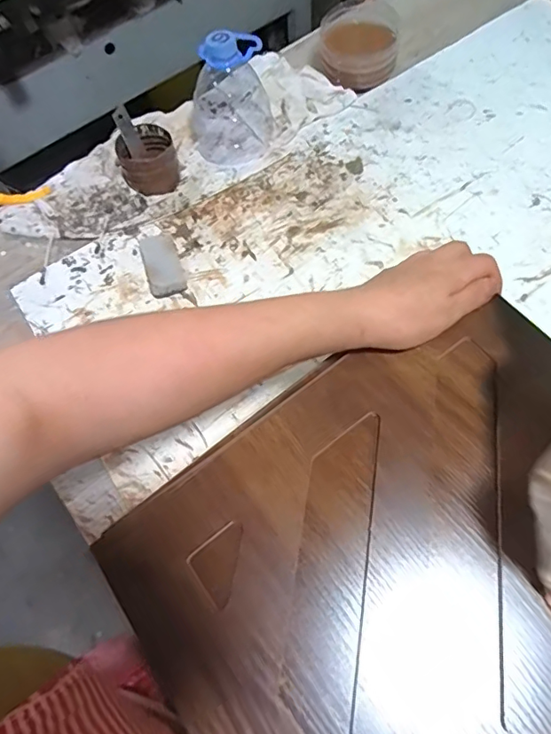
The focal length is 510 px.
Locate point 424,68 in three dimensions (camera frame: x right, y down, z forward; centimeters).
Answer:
(20.2, -40.6, 66.5)

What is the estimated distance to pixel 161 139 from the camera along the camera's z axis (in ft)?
1.958

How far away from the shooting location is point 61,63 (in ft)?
4.677

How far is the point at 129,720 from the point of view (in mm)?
248

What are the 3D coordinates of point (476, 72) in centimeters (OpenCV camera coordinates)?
(27.0, -39.5, 65.4)

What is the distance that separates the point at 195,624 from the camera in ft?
1.007

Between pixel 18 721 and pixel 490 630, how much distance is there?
0.773ft

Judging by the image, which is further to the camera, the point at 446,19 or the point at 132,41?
the point at 132,41

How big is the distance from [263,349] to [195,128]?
17.88 inches

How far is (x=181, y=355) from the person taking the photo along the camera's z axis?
0.288m

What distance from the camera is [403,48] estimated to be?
2.248 ft

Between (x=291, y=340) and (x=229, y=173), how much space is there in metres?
0.379

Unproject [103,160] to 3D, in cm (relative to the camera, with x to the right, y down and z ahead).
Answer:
(-22.1, -26.6, 64.8)

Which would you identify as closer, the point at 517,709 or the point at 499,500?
the point at 517,709

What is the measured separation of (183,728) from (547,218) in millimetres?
572

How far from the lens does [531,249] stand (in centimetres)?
53.9

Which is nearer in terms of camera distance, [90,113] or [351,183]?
[351,183]

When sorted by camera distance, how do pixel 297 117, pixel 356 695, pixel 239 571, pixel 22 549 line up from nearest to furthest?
1. pixel 356 695
2. pixel 239 571
3. pixel 22 549
4. pixel 297 117

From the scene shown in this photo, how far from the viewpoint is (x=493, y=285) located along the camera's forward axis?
0.376 meters

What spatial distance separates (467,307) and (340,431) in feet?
0.413

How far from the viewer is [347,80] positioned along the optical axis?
0.650 metres

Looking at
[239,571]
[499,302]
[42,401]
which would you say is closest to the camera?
[42,401]

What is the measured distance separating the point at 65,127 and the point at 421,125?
1.338 m
